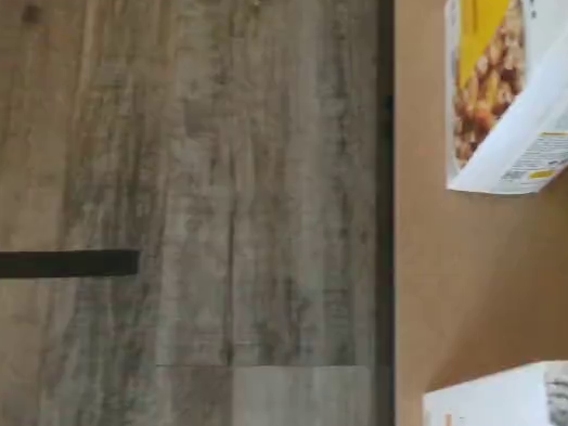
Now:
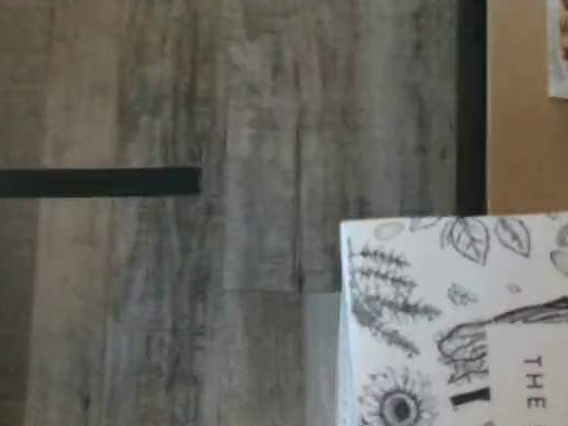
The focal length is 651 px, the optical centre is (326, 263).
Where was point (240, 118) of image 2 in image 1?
[178, 205]
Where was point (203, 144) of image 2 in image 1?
[142, 229]
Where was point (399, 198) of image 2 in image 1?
[323, 279]
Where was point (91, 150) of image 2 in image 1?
[36, 233]
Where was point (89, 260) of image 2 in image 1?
[27, 337]
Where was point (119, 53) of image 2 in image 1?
[68, 147]
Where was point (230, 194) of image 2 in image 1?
[165, 274]
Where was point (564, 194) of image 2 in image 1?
[462, 274]
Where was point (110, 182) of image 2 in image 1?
[52, 263]
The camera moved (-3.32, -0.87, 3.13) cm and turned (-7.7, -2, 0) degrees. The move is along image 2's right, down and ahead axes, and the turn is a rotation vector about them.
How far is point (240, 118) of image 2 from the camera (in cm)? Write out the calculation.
In image 1: (178, 205)
Lens distortion: small
With the camera's turn undone = (178, 205) rotated by (7.7, 2, 0) degrees = (199, 116)
Disparity in x = 199 - 240 = -41 px
Pixels from centre = 199 - 326 = -127 px
Depth = (focal length · move right - pixels from centre · move ahead) / disparity = (651 · (-3.32) - (-127) · 3.13) / (-41) = (-2161.32 - (-397.51)) / (-41) = -1763.81 / (-41) = 43.0 cm
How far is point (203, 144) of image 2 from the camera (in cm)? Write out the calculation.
In image 1: (142, 229)
Lens distortion: small
With the camera's turn undone = (142, 229) rotated by (7.7, 2, 0) degrees = (164, 141)
Disparity in x = 164 - 203 = -39 px
Pixels from centre = 164 - 326 = -162 px
Depth = (focal length · move right - pixels from centre · move ahead) / disparity = (651 · (-3.32) - (-162) · 3.13) / (-39) = (-2161.32 - (-507.06)) / (-39) = -1654.26 / (-39) = 42.4 cm
